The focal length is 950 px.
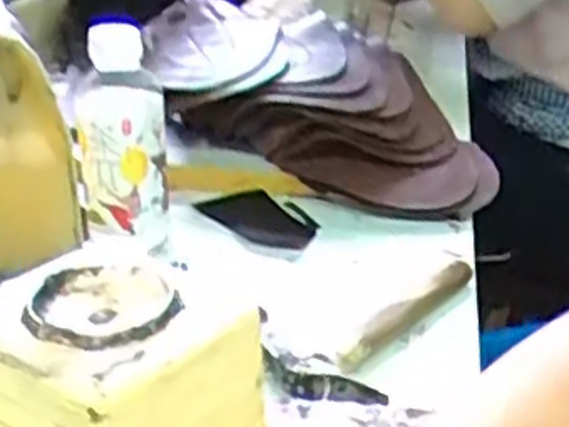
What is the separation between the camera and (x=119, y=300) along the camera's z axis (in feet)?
1.462

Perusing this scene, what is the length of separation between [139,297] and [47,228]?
13.03 inches

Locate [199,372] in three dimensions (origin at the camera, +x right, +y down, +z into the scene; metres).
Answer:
(-0.037, 0.069, 0.413)

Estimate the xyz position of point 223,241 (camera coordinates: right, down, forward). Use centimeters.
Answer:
(-5.4, 2.5, 84.8)

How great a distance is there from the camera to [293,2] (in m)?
1.575

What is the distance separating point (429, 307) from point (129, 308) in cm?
33.3

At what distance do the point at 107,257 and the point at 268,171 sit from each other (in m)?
0.468

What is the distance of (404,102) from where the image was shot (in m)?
0.954

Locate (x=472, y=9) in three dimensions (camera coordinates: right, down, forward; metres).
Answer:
(0.252, -0.273, 1.260)

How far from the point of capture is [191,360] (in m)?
0.406

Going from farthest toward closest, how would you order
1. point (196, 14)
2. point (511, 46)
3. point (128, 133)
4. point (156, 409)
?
1. point (511, 46)
2. point (196, 14)
3. point (128, 133)
4. point (156, 409)

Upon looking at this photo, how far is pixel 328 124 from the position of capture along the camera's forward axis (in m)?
0.892

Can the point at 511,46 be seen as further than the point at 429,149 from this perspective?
Yes

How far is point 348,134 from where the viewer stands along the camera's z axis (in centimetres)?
89.2

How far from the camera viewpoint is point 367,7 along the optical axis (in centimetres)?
163.3

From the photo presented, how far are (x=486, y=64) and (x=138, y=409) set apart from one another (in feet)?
3.589

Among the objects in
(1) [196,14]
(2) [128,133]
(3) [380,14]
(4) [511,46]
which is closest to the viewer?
(2) [128,133]

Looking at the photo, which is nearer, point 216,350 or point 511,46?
point 216,350

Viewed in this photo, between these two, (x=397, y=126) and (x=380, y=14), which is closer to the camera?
(x=397, y=126)

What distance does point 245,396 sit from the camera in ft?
1.454

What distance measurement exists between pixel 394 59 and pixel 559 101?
46.6 centimetres

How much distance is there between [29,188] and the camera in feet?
2.408

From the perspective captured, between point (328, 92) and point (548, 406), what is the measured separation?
24.92 inches
